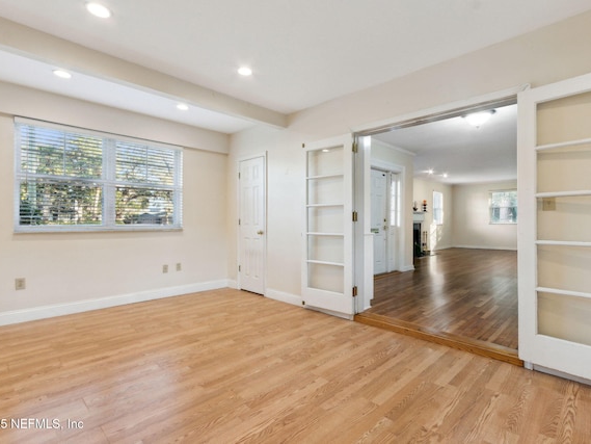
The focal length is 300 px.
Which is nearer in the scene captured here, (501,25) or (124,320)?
(501,25)

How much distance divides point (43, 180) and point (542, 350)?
530 centimetres

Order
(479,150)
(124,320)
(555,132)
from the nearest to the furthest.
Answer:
1. (555,132)
2. (124,320)
3. (479,150)

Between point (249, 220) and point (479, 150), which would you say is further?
point (479, 150)

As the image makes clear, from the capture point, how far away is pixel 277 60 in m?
2.82

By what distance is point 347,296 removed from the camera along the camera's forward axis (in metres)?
3.48

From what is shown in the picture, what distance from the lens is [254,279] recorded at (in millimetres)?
4803

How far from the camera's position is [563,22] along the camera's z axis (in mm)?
2160

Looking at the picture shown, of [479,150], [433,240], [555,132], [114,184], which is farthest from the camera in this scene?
[433,240]

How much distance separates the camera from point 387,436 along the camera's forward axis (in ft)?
5.18

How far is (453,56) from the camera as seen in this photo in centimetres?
267

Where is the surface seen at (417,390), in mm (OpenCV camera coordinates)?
(827, 1143, 2007)

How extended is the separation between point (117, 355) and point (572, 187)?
382cm

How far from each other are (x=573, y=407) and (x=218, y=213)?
485cm

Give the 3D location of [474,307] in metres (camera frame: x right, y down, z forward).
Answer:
(2.32, 1.11, 3.82)

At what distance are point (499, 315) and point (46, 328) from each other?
16.7 feet

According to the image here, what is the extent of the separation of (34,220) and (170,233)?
5.28 feet

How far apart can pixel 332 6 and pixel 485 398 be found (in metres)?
2.83

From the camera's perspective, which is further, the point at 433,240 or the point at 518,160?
the point at 433,240

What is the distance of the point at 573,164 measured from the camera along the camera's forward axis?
2.11 meters

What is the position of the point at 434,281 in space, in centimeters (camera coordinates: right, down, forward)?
(263, 112, 556)

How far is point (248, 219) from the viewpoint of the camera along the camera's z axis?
16.2ft

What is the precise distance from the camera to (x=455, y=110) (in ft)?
8.86
